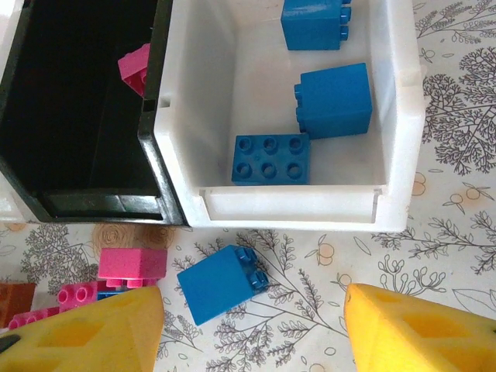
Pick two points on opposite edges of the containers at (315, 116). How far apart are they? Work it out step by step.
True size: about 12.1 cm
Edge pixels: (156, 116), (425, 116)
Apparent size = 425 - 156 = 269 px
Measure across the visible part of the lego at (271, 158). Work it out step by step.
True size: about 4.8 cm
Edge pixels: (233, 159), (309, 158)
Apparent size = sqrt((309 - 233)^2 + (159 - 158)^2) = 76 px
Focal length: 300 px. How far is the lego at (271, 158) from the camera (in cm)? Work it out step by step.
Depth = focal length * true size / apparent size = 300 * 4.8 / 76 = 18.9 cm
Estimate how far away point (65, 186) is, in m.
0.226
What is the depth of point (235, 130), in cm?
22.3
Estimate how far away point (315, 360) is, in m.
0.176
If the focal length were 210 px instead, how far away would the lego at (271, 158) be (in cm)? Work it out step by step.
Depth = focal length * true size / apparent size = 210 * 4.8 / 76 = 13.3 cm
